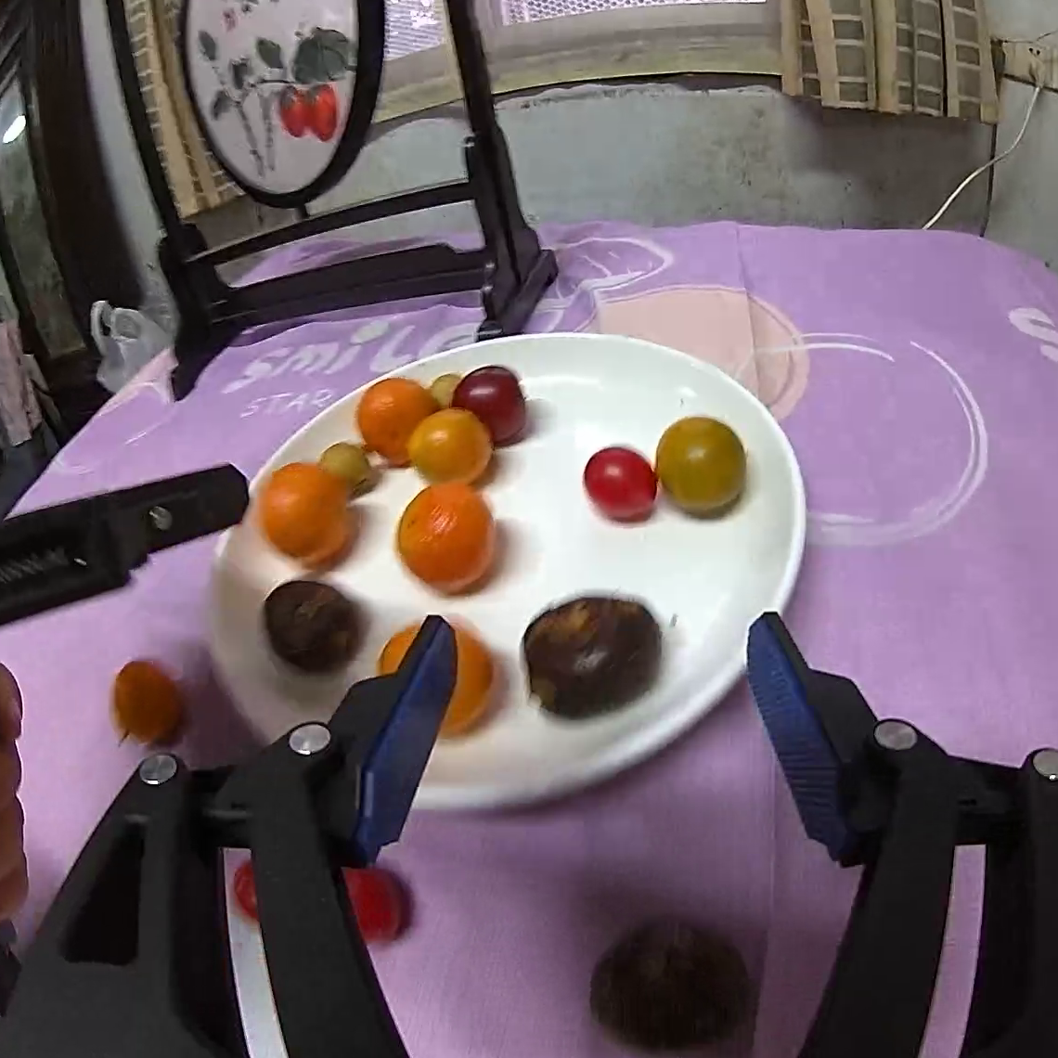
how far is the white plate at x=595, y=391 from the red cherry tomato at x=615, y=479 in real life

Approximately 8.6 cm

From this photo, how wide is the red cherry tomato at x=615, y=479?

Approximately 2.9 cm

Need to know the nearer one: the red cherry tomato at x=615, y=479 or the white plate.

The red cherry tomato

